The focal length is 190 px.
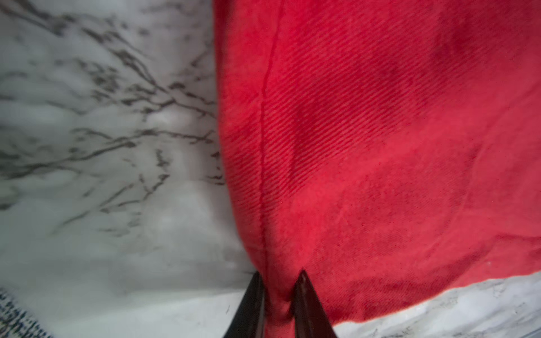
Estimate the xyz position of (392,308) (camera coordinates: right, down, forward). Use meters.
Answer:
(0.074, 0.082, 0.121)

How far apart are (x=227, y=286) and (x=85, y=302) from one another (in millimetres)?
49

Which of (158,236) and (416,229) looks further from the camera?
(416,229)

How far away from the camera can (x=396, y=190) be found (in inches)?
3.36

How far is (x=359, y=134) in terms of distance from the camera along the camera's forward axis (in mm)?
63

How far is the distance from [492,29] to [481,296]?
0.222 m

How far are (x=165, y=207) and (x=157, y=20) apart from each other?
1.86 inches

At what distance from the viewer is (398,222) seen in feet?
0.308

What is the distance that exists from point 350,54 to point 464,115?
5.1cm

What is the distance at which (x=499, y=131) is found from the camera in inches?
3.21

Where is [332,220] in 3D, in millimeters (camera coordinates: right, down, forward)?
(25, 20, 84)

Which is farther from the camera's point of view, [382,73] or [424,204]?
[424,204]

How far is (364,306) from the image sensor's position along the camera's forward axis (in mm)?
116

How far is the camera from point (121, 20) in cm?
4.2

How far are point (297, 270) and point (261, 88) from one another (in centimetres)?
7.0

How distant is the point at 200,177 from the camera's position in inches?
2.35

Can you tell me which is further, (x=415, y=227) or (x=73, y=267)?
(x=415, y=227)

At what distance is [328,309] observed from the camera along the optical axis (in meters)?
0.110

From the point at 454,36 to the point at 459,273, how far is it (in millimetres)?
143

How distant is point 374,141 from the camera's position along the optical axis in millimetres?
65

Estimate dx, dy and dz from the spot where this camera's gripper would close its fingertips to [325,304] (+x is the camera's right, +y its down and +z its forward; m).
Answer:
(0.028, 0.020, 0.012)

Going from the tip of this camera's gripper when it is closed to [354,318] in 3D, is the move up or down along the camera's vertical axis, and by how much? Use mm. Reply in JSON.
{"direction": "down", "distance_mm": 34}

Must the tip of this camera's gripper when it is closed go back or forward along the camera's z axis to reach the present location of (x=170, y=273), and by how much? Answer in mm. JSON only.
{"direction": "back", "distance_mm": 25}

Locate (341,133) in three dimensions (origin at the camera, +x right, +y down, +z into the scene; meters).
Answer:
(0.021, -0.012, 0.062)

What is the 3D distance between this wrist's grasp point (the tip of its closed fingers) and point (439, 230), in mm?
93
